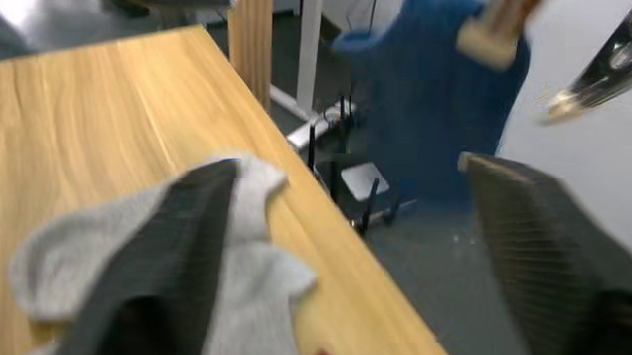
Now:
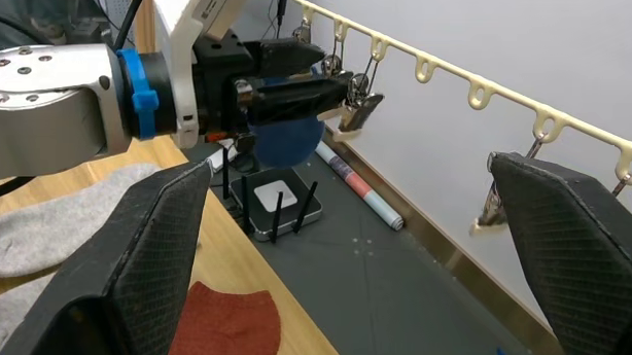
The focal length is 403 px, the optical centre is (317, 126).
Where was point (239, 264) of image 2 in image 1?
[380, 323]
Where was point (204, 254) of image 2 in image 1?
[327, 301]
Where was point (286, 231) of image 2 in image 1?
[377, 222]
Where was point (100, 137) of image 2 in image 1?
moved
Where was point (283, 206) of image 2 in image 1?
[377, 194]
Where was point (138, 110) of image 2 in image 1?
moved
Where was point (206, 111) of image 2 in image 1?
moved
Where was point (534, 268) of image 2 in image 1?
on the gripper
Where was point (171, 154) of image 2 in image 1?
[272, 141]
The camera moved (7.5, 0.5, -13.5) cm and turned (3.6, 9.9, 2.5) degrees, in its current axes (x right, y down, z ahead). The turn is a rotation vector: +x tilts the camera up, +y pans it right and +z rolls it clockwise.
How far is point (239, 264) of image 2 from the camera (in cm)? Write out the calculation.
Match in image 1: (380, 323)
Lens distortion: small
Corrected for the turn = (380, 323) rotated by (-3.6, -9.9, -2.5) degrees = (320, 351)
Shift in y = 351 - 264 = 87 px
Pixels from centre = 351 - 126 = 225 px
Depth = (focal length · move down - pixels from centre · move ahead) / shift = (403 · 0.5 - 225 · (-13.5)) / 87 = (201.5 - (-3037.5)) / 87 = 3239 / 87 = 37.2 cm
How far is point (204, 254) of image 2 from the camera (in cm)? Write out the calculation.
Match in image 1: (327, 301)
Lens distortion: small
Corrected for the turn = (327, 301) rotated by (-3.6, -9.9, -2.5) degrees = (265, 335)
Shift in y = 335 - 254 = 81 px
Pixels from centre = 335 - 126 = 209 px
Depth = (focal length · move down - pixels from centre · move ahead) / shift = (403 · 0.5 - 209 · (-13.5)) / 81 = (201.5 - (-2821.5)) / 81 = 3023 / 81 = 37.3 cm
